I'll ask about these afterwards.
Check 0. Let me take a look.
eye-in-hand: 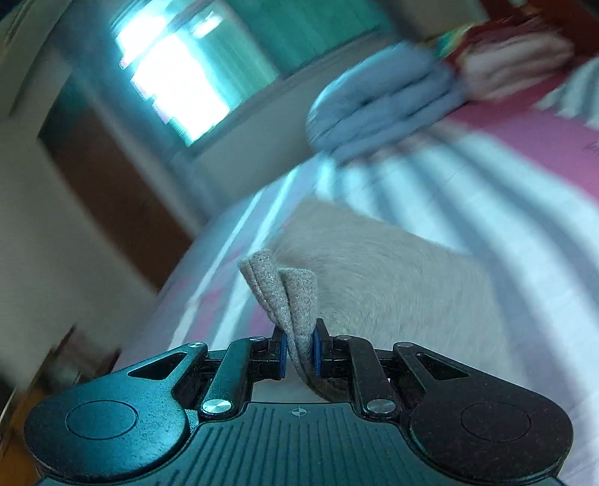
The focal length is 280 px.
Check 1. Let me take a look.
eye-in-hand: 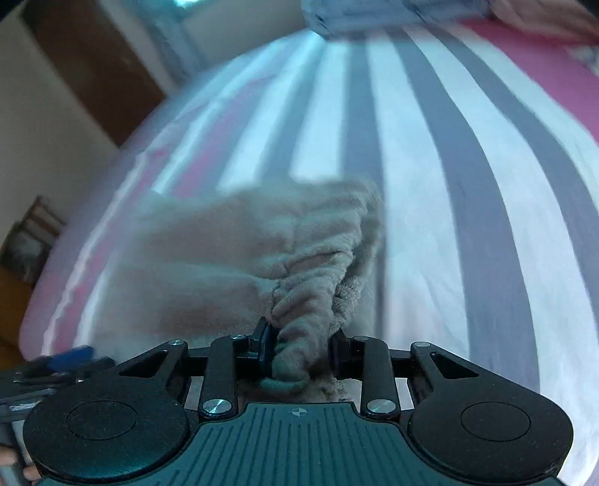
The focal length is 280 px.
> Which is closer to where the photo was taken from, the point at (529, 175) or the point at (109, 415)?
the point at (109, 415)
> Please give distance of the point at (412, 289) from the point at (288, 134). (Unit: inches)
approximately 11.9 inches
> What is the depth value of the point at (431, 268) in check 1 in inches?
approximately 7.4 inches
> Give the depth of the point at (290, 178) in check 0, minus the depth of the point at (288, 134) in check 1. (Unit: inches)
31.8 inches
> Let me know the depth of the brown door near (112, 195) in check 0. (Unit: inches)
approximately 73.1 inches
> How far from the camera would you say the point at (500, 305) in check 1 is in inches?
approximately 5.9 inches
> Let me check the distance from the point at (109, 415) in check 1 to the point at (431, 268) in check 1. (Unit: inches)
approximately 8.0 inches
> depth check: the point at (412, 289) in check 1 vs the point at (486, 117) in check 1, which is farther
the point at (486, 117) in check 1
